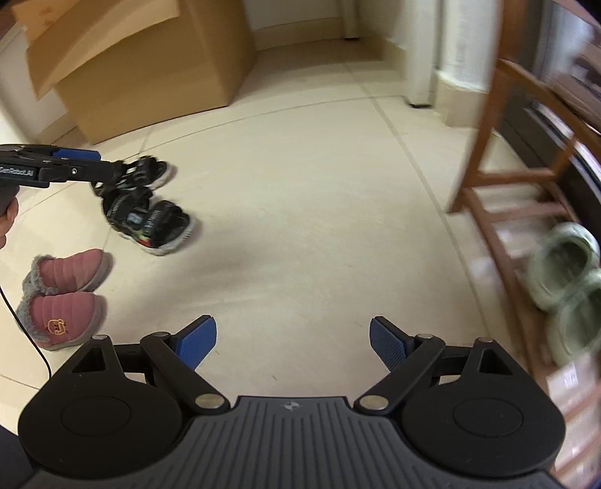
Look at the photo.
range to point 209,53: 526 mm.
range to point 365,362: 293 mm.
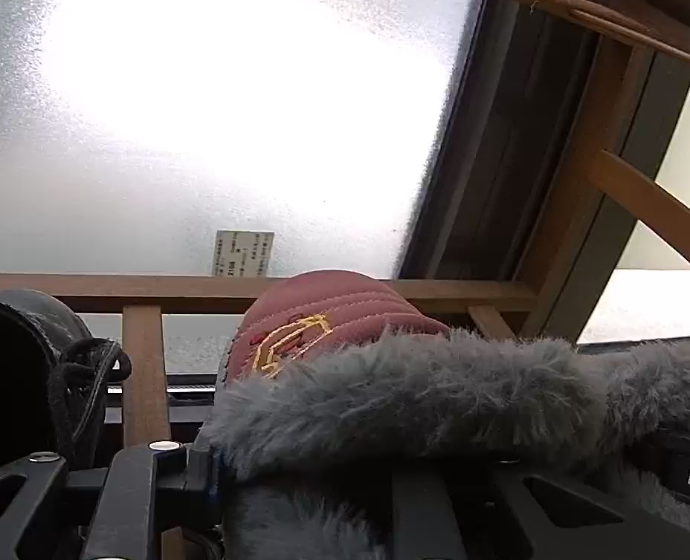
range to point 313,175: 365 mm.
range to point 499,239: 407 mm.
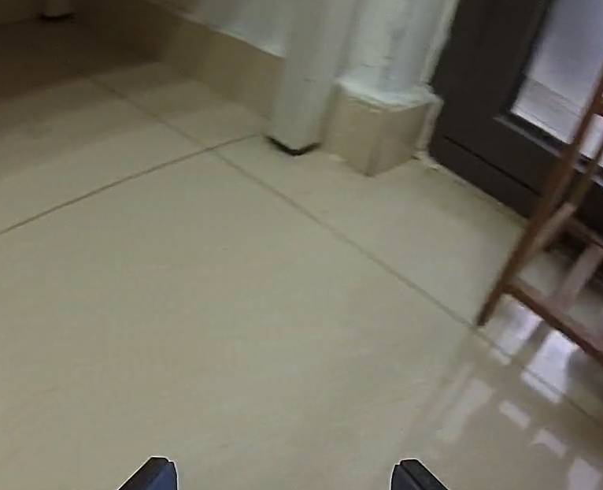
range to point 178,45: 895 mm.
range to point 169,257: 551 mm.
